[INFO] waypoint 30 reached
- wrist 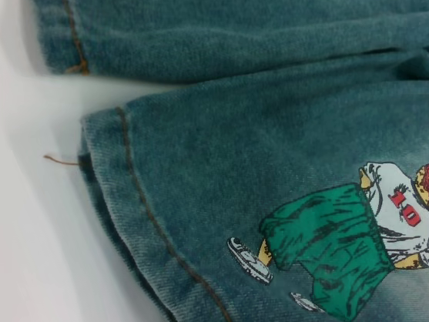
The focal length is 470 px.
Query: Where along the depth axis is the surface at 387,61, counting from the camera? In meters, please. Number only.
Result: 0.241
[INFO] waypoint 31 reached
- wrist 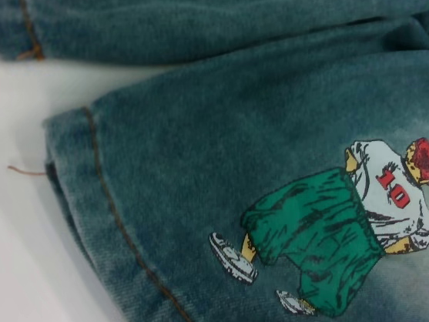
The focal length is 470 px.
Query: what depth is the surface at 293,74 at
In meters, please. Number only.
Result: 0.202
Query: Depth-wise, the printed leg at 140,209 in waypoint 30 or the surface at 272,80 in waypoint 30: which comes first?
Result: printed leg at 140,209 in waypoint 30
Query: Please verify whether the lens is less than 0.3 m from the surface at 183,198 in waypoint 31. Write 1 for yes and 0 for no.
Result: 1
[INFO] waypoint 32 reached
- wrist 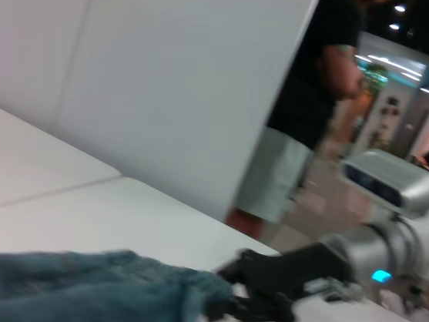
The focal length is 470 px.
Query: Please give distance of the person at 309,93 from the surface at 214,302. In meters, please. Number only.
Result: 0.746
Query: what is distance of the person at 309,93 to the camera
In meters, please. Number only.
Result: 1.068
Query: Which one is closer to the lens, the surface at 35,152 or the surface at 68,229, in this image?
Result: surface at 68,229
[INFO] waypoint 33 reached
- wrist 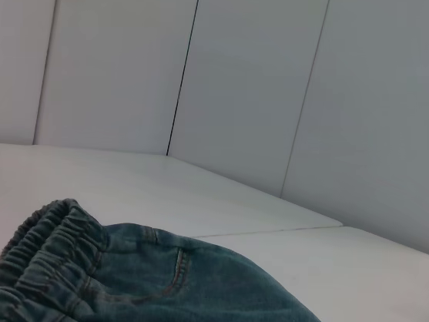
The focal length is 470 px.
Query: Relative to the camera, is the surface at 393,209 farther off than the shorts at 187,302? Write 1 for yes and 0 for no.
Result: 1
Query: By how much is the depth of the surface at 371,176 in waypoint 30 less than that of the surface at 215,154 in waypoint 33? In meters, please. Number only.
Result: 1.023
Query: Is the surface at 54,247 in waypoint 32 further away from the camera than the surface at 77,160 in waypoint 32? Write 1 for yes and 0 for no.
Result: 0
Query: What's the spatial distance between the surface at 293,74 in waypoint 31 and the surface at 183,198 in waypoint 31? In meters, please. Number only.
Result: 0.075
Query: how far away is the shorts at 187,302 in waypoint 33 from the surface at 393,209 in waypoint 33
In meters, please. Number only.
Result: 0.680
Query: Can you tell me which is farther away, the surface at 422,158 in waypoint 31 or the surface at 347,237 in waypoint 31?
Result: surface at 422,158 in waypoint 31
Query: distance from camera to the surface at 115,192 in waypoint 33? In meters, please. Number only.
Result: 0.799
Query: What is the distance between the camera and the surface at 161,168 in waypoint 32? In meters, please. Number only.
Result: 0.872
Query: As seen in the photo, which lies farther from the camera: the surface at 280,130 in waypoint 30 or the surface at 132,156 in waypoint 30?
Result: surface at 280,130 in waypoint 30
